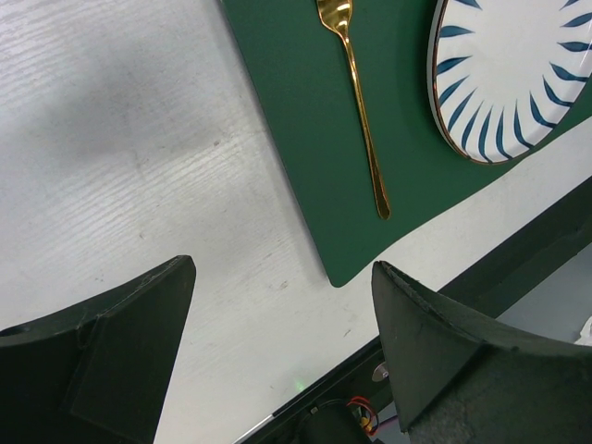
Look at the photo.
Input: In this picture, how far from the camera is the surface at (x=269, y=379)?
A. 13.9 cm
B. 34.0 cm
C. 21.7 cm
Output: B
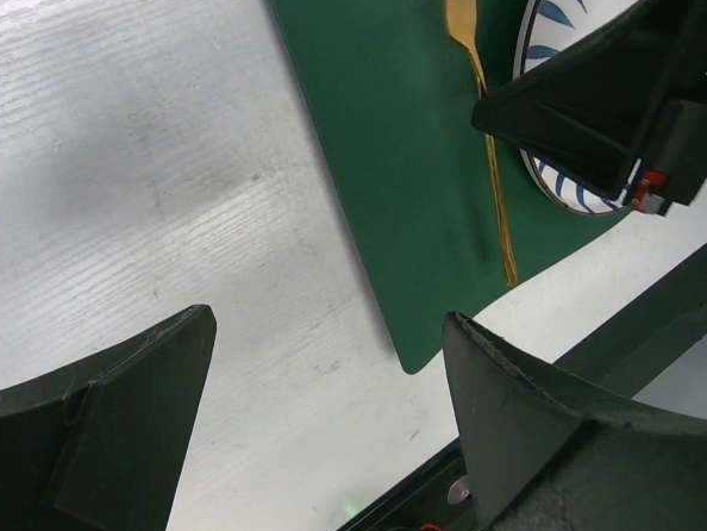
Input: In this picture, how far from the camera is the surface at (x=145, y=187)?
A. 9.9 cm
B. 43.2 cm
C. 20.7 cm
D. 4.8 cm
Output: C
